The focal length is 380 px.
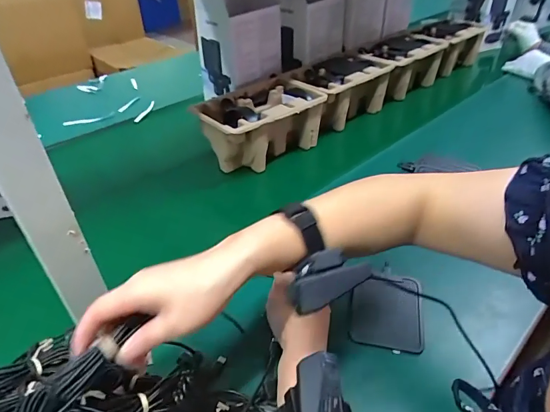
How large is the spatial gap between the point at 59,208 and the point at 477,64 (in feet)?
4.011

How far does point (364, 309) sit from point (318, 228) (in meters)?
0.177

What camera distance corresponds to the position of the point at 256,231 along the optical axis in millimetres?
318

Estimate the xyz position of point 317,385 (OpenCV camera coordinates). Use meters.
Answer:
(0.033, 0.138, 0.296)

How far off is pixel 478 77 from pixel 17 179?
49.42 inches

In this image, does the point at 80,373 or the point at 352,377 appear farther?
the point at 352,377

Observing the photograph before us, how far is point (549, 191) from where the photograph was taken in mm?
279

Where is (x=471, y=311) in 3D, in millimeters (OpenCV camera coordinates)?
(231, 124, 455)

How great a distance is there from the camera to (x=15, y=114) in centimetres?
27.0

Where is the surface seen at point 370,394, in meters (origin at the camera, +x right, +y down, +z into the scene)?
(0.098, 0.194, 0.397)

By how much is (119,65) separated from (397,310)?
1.965 m

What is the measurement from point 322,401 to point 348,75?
25.70 inches

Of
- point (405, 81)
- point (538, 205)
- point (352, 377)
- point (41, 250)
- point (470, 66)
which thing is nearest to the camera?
point (538, 205)

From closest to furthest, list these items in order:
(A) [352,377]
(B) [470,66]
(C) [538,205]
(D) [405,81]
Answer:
1. (C) [538,205]
2. (A) [352,377]
3. (D) [405,81]
4. (B) [470,66]

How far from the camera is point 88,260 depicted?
0.356m

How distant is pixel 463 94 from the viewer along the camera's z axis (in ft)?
3.657

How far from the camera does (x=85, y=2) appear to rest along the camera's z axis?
203.7cm

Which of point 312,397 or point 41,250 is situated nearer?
point 312,397

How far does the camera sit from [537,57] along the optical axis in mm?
984

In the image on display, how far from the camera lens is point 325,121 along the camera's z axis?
0.789 meters

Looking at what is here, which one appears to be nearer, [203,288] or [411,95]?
[203,288]

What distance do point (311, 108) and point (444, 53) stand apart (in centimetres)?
46.7

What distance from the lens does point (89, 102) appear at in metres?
1.085
